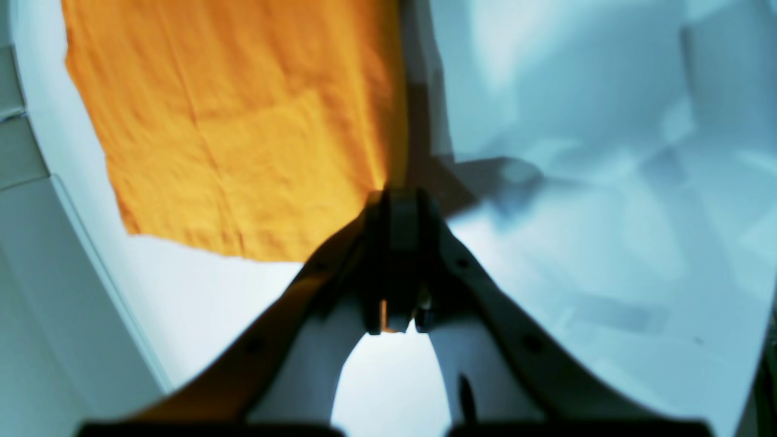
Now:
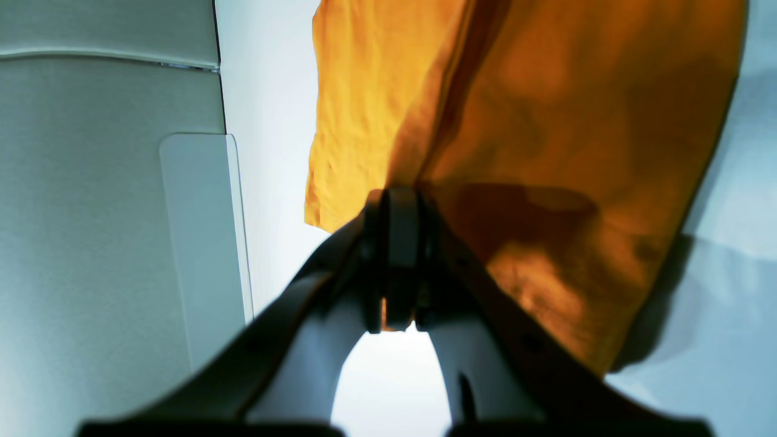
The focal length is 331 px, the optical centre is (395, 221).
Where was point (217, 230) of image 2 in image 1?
[77, 278]
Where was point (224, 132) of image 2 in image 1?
[47, 174]
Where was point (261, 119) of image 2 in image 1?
[74, 147]
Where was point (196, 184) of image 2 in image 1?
[31, 237]
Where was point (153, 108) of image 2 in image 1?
out of view
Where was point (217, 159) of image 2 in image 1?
[48, 205]
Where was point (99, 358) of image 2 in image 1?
out of view
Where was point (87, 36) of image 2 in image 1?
out of view
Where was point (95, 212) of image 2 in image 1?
out of view
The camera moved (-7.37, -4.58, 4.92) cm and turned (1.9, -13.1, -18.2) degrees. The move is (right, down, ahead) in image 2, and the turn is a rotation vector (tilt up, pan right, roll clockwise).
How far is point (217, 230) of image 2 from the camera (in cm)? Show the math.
Match in image 1: (77, 278)
Lens distortion: small
Corrected for the turn = (77, 278) rotated by (-1.9, 13.1, 18.2) degrees = (194, 204)
Parallax in y = 204 - 230 = -26 px
Pixels from centre = 204 - 221 = -17 px
Depth = (focal length · move down - pixels from centre · move ahead) / parallax = (331 · (-4.58) - (-17) · 4.92) / (-26) = (-1515.98 - (-83.64)) / (-26) = -1432.34 / (-26) = 55.1 cm
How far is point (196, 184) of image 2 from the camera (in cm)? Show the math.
Match in image 1: (31, 237)
Lens distortion: too large to triangulate
Depth by eye ≈ 51.5 cm
